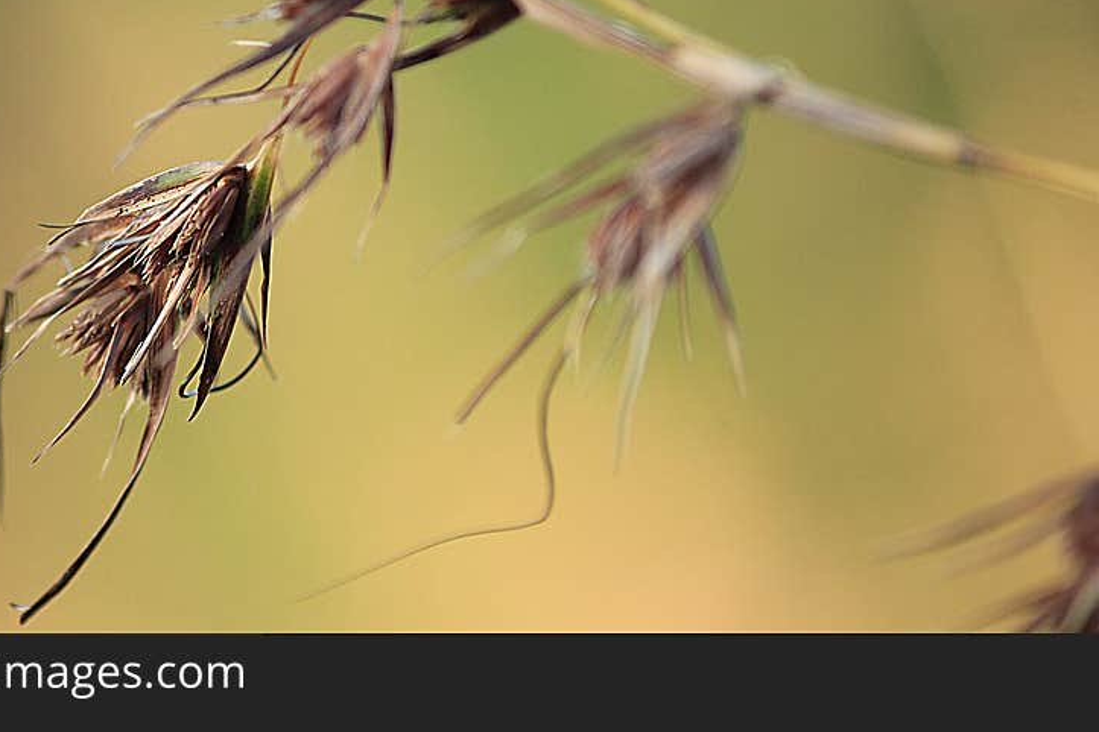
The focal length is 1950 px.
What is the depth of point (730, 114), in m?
0.13
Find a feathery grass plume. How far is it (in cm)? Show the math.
Location: (617, 255)
Edge pixels: (312, 597), (713, 105)
Size in pixels = sqrt((713 - 312)^2 + (597 - 105)^2) = 635 px
True size ≈ 4.4 cm
Depth = focal length * true size / size in pixels = 1950 * 4.4 / 635 = 13.5 cm
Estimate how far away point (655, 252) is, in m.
0.13
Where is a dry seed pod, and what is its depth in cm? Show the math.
Location: (145, 301)
Edge pixels: (22, 620), (272, 146)
Size in pixels = sqrt((272 - 22)^2 + (620 - 146)^2) = 536 px
True size ≈ 4.8 cm
Depth = focal length * true size / size in pixels = 1950 * 4.8 / 536 = 17.5 cm
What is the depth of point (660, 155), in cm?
13.3
